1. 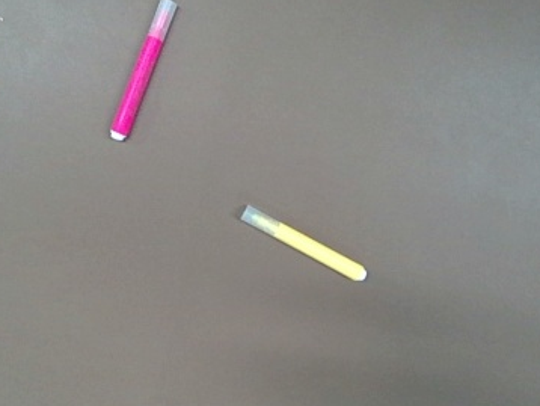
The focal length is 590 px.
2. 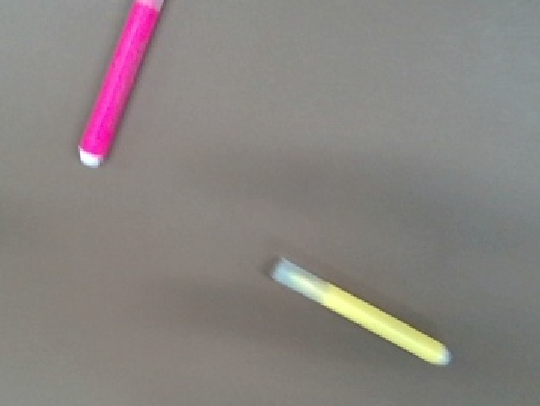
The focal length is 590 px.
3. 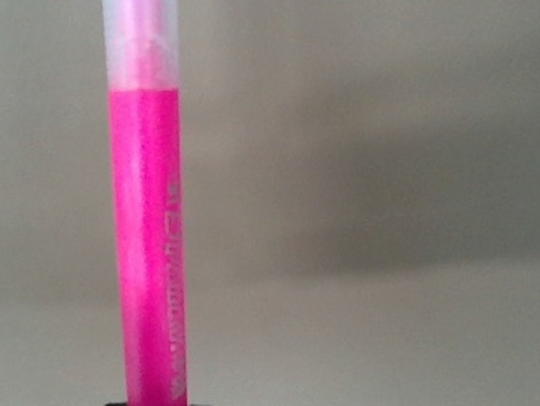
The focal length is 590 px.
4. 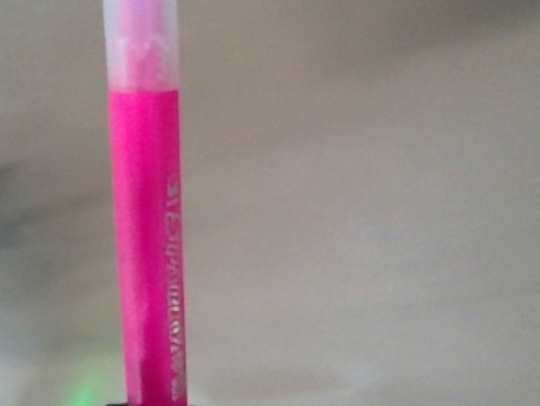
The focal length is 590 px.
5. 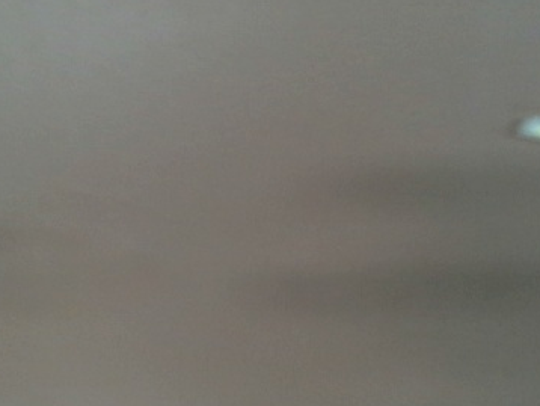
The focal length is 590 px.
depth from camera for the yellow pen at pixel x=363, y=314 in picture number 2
approx. 15.6 inches
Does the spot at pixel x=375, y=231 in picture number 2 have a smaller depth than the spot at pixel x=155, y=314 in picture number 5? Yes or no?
yes
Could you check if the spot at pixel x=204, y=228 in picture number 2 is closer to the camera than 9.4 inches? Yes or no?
no
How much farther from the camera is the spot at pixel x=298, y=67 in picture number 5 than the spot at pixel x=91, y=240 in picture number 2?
4.2 inches
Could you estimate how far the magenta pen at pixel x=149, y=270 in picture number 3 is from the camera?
approx. 5.2 inches
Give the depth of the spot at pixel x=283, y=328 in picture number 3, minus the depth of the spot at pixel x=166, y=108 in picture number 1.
-11.4 inches
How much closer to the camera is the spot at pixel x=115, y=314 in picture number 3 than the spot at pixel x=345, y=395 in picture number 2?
6.2 inches
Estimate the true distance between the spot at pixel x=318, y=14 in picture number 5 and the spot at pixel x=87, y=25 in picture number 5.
approx. 7.3 inches
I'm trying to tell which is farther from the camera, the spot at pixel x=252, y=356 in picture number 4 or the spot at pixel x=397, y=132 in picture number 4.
the spot at pixel x=252, y=356 in picture number 4
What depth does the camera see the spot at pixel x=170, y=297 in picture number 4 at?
approx. 5.5 inches
